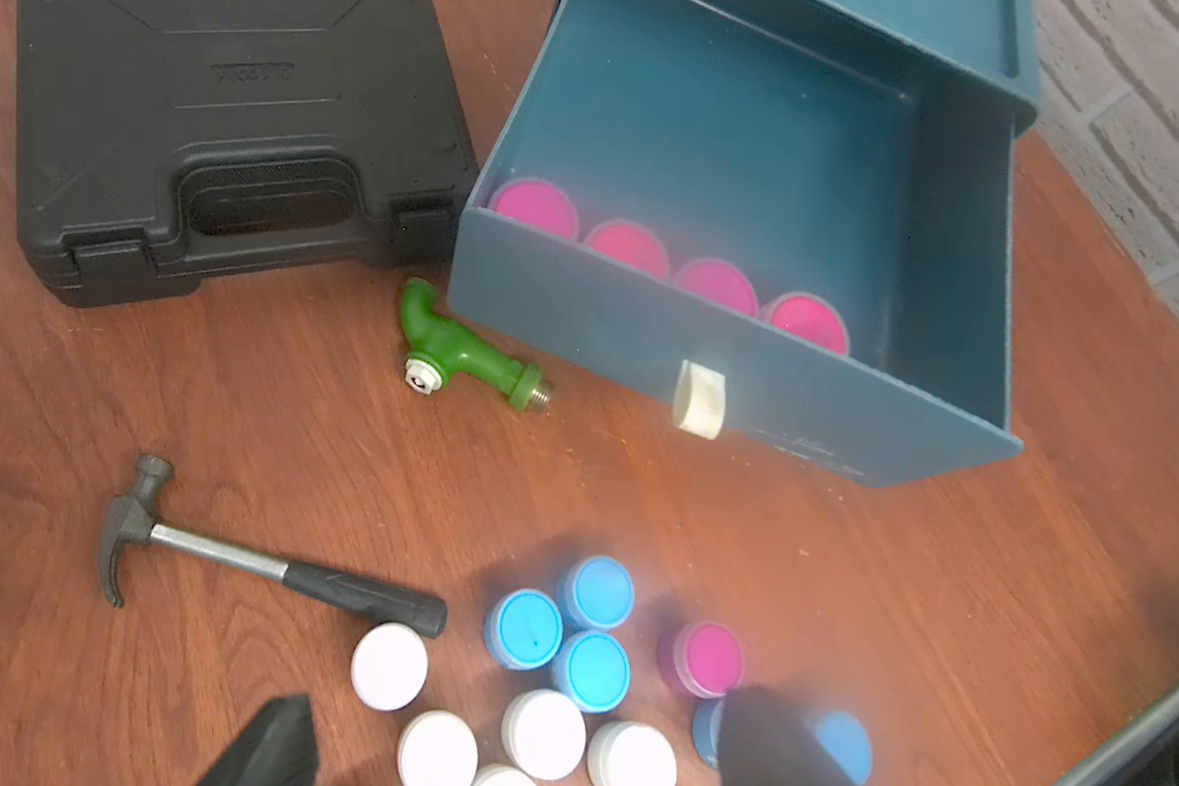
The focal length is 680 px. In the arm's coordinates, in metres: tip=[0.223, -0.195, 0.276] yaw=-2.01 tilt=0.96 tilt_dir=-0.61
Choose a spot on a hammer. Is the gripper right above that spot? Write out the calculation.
Hammer: pixel (264, 560)
Where the gripper would land: (403, 705)
Error right in the image ~ -0.071 m
Error up in the image ~ 0.059 m
Image right, in the arm's axes = (cos(yaw), sin(yaw)) = (cos(-2.01), sin(-2.01)) = (-0.425, -0.905)
Image up, in the arm's axes = (-sin(yaw), cos(yaw)) = (0.905, -0.425)
Move = error right * image right + error up * image up = -0.071 * (-0.425, -0.905) + 0.059 * (0.905, -0.425) = (0.084, 0.039) m
Goal = tip + move = (0.223, -0.195) + (0.084, 0.039) = (0.307, -0.156) m
Length of the move = sqrt(0.084**2 + 0.039**2) = 0.093 m
Lined up (within 0.02 m)? 0.093 >= 0.02, so no
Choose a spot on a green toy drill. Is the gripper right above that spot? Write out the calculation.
Green toy drill: pixel (460, 353)
Where the gripper would land: (403, 705)
Error right in the image ~ 0.019 m
Error up in the image ~ 0.166 m
Image right, in the arm's axes = (cos(yaw), sin(yaw)) = (cos(-2.01), sin(-2.01)) = (-0.425, -0.905)
Image up, in the arm's axes = (-sin(yaw), cos(yaw)) = (0.905, -0.425)
Move = error right * image right + error up * image up = 0.019 * (-0.425, -0.905) + 0.166 * (0.905, -0.425) = (0.142, -0.088) m
Goal = tip + move = (0.223, -0.195) + (0.142, -0.088) = (0.365, -0.283) m
Length of the move = sqrt(0.142**2 + (-0.088)**2) = 0.167 m
Lined up (within 0.02 m)? 0.167 >= 0.02, so no
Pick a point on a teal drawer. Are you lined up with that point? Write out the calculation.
Teal drawer: pixel (721, 127)
Where the gripper would land: (403, 705)
Error right in the image ~ 0.121 m
Error up in the image ~ 0.224 m
Image right, in the arm's axes = (cos(yaw), sin(yaw)) = (cos(-2.01), sin(-2.01)) = (-0.425, -0.905)
Image up, in the arm's axes = (-sin(yaw), cos(yaw)) = (0.905, -0.425)
Move = error right * image right + error up * image up = 0.121 * (-0.425, -0.905) + 0.224 * (0.905, -0.425) = (0.151, -0.205) m
Goal = tip + move = (0.223, -0.195) + (0.151, -0.205) = (0.374, -0.400) m
Length of the move = sqrt(0.151**2 + (-0.205)**2) = 0.255 m
Lined up (within 0.02 m)? 0.255 >= 0.02, so no
